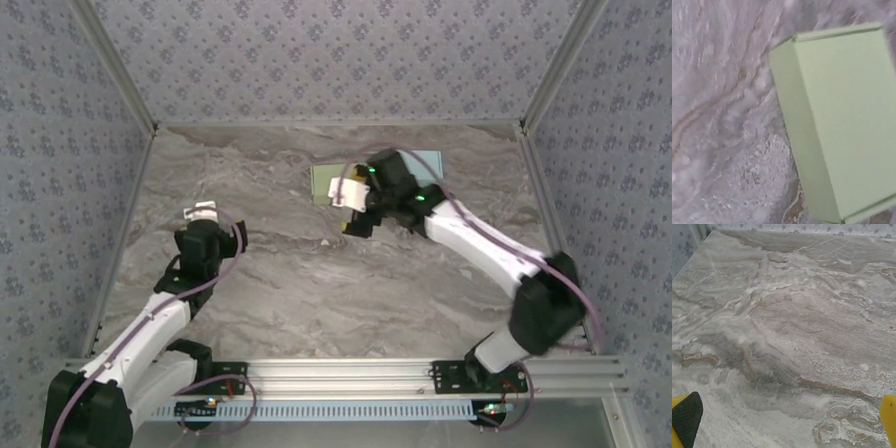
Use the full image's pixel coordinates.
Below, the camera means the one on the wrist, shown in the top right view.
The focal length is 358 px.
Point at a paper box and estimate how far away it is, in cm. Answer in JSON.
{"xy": [850, 123], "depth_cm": 28.8}
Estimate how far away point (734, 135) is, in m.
0.286
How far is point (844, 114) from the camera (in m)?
0.286
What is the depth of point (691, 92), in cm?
27.7
